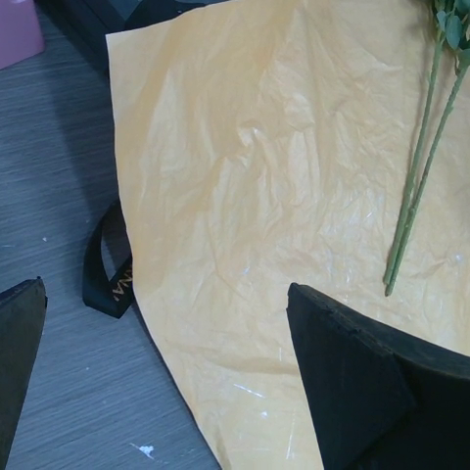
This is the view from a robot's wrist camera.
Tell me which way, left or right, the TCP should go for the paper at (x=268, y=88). right
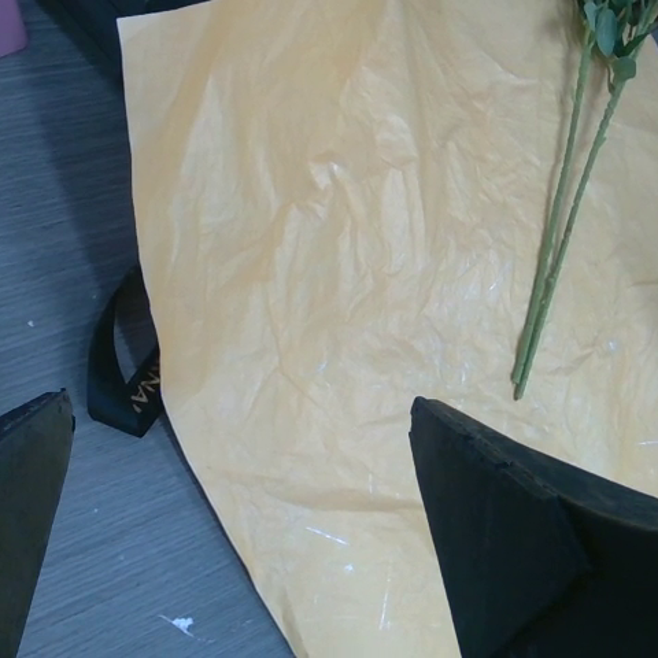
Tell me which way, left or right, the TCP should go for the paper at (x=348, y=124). right
